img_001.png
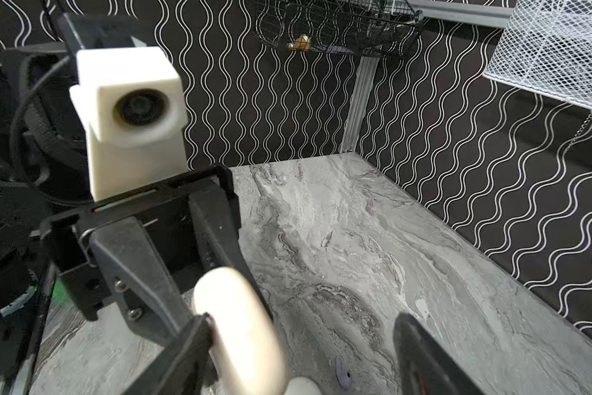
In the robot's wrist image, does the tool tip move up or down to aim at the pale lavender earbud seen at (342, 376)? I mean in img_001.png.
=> down
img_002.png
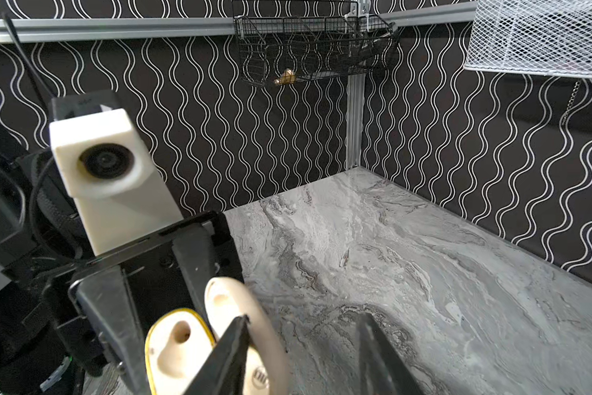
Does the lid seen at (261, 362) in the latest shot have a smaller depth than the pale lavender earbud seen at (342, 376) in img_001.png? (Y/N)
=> Y
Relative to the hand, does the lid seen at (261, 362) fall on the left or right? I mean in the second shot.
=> left
